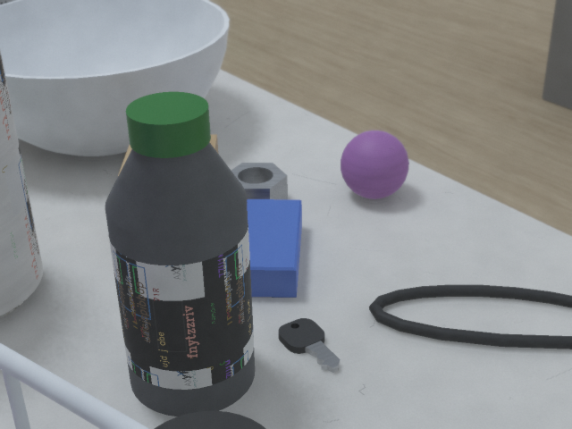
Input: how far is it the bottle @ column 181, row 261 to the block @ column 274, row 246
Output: Around 120 mm.
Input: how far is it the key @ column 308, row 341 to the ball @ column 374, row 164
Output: Around 132 mm.
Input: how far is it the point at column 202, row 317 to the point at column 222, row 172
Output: Around 56 mm.
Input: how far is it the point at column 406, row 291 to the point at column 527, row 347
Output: Around 63 mm.
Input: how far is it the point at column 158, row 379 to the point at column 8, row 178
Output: Around 119 mm.
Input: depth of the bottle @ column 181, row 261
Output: Around 315 mm.
